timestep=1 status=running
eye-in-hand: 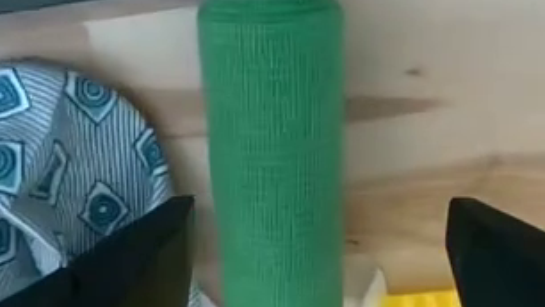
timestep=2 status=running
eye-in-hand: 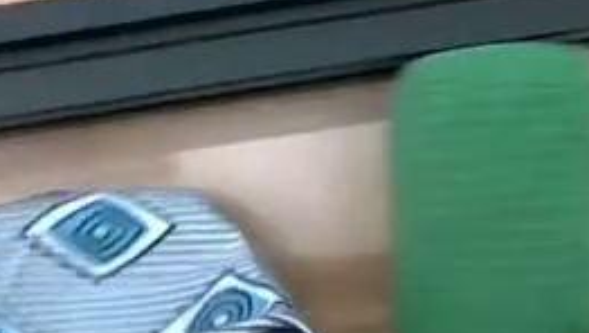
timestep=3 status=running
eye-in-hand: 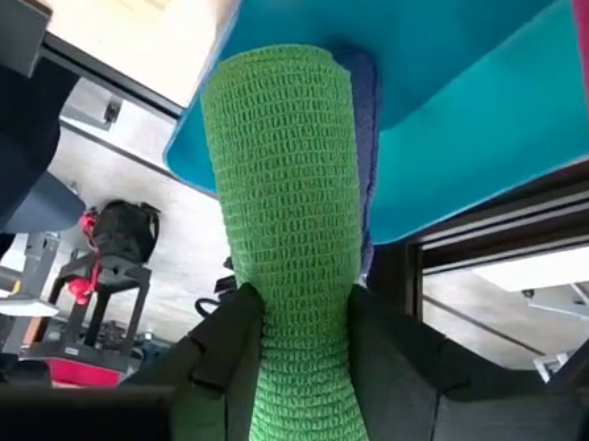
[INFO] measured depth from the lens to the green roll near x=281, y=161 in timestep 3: 10.0 centimeters
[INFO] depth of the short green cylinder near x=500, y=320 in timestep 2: 10.8 centimeters
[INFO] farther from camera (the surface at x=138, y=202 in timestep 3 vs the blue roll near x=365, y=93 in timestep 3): the surface at x=138, y=202 in timestep 3
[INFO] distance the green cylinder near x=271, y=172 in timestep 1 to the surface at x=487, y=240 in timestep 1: 7.0 centimeters
